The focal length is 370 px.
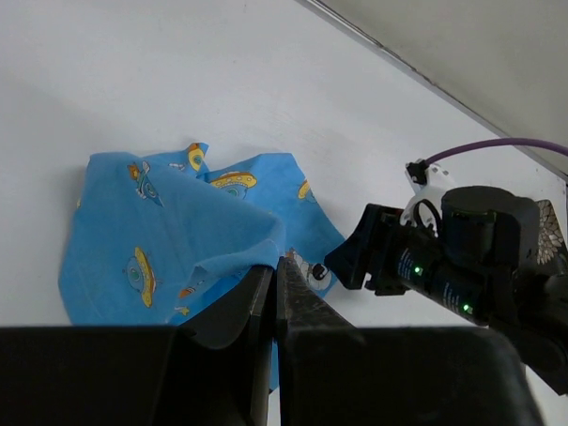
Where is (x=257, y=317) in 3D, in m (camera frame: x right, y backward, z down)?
(-0.006, -0.086, 0.025)

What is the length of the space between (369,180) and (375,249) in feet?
0.58

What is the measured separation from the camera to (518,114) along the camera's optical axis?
0.74m

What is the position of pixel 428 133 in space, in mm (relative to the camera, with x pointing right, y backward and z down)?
(255, -644, -140)

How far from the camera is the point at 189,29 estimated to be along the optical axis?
47.4 cm

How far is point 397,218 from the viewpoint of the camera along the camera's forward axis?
15.20 inches

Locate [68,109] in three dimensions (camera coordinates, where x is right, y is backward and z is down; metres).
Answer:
(-0.225, -0.386, -0.108)

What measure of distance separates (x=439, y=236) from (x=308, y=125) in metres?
0.26

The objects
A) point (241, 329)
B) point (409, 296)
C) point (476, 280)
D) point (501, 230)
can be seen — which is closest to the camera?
point (241, 329)

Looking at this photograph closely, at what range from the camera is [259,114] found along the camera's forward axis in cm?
49.2

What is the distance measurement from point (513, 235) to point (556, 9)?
1.538 feet

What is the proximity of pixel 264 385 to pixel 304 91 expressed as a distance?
1.601ft

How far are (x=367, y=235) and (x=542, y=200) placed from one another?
0.54 meters

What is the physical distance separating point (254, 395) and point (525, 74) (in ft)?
2.54

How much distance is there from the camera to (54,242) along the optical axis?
13.91 inches

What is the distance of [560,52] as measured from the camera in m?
0.60

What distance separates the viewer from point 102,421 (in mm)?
29

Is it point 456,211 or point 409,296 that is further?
point 409,296

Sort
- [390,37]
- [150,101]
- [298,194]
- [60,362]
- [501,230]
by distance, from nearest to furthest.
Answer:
[60,362]
[501,230]
[150,101]
[298,194]
[390,37]

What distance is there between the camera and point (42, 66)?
0.39m

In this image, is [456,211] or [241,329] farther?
[456,211]

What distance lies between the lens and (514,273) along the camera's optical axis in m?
0.28

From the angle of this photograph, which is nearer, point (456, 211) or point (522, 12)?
point (456, 211)
